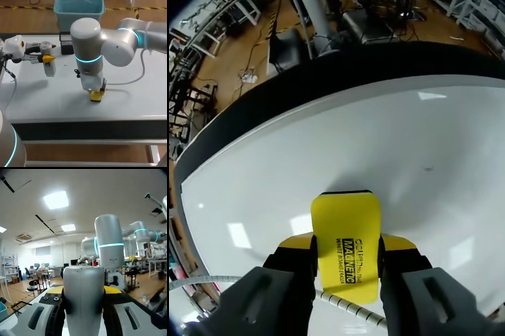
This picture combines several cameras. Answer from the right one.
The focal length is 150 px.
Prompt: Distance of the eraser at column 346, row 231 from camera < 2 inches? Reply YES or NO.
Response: NO.

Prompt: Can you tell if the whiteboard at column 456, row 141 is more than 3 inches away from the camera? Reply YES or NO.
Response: YES.

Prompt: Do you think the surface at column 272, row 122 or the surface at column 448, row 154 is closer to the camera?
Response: The surface at column 448, row 154.

